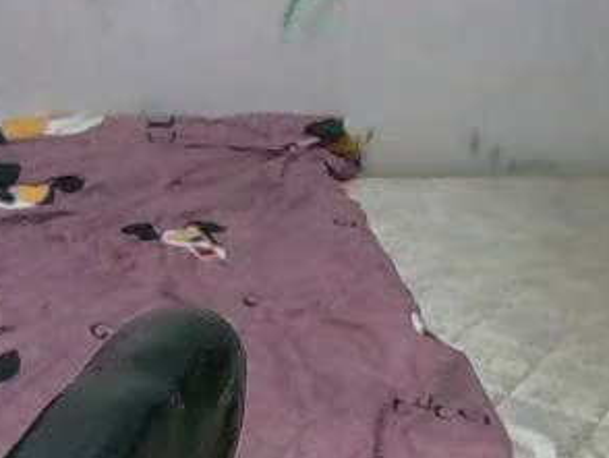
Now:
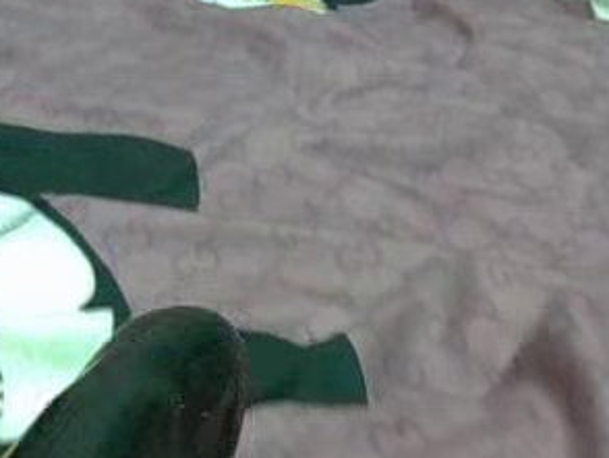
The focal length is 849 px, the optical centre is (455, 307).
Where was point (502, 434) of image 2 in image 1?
out of view
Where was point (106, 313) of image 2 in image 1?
out of view
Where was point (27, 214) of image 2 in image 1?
out of view
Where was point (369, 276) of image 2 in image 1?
out of view
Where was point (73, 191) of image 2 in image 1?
out of view
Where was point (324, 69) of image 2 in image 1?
out of view
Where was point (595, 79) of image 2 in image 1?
out of view
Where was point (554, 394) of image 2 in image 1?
out of view
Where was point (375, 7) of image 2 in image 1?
out of view
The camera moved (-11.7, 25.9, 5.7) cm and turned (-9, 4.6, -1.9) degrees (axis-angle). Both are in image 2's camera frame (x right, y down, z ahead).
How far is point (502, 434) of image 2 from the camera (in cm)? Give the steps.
Same point in image 1: out of view, so can't triangulate
Depth: about 19.8 cm
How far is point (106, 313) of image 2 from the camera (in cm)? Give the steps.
Same point in image 1: out of view, so can't triangulate
Depth: about 26.7 cm
